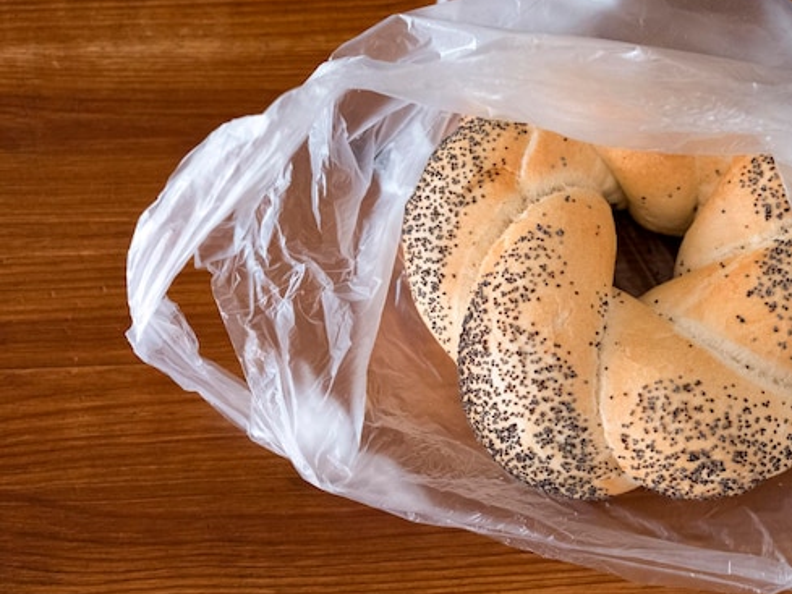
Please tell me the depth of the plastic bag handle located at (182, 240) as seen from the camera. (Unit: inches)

20.8 in

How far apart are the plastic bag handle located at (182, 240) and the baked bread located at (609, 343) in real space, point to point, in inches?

5.6 in

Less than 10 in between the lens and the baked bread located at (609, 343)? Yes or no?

No

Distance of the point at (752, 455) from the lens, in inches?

20.9 in

